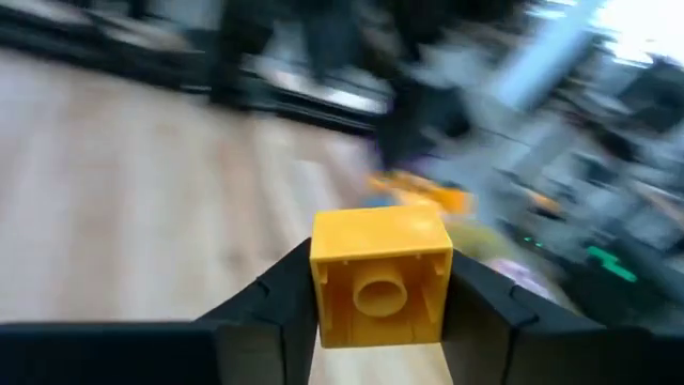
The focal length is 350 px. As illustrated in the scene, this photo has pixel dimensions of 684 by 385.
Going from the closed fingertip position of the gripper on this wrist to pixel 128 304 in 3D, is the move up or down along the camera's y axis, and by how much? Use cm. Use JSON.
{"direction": "down", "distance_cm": 6.9}

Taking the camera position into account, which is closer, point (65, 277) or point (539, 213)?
point (65, 277)

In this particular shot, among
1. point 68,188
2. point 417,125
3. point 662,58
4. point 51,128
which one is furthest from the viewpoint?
point 662,58

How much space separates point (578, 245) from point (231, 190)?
3.134 m

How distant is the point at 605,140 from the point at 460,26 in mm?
3301

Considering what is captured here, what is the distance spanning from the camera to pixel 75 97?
39.5cm

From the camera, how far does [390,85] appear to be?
0.213 metres

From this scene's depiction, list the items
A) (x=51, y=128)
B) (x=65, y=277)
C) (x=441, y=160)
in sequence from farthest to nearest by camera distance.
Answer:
(x=441, y=160)
(x=51, y=128)
(x=65, y=277)

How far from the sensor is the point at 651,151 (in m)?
2.569

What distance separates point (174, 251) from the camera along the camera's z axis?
32.6 cm

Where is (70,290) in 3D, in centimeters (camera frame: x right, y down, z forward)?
(-20.6, 7.3, 26.2)

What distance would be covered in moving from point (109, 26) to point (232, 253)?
36.7cm

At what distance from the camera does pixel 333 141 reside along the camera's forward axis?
2.050 ft

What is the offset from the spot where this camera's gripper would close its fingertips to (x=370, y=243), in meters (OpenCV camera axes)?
(-0.004, -0.007, -0.029)

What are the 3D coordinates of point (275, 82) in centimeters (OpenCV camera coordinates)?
(-11.8, -19.8, 61.6)

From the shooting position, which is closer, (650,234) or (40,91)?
(40,91)

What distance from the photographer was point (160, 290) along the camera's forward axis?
0.969ft

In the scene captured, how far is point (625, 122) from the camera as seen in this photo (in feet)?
8.610

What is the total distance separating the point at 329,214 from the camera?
0.092 m

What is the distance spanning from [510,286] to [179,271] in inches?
12.13

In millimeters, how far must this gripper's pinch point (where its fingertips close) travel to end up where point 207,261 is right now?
271

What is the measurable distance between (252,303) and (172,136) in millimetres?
425

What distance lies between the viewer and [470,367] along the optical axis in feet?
0.246

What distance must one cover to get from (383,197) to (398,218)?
0.414 metres

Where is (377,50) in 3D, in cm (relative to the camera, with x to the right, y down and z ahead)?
(2.1, -8.2, 20.0)

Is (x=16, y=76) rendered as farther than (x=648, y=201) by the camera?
No

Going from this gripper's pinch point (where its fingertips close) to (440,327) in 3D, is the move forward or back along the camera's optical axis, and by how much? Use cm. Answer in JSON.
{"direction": "back", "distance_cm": 2.0}
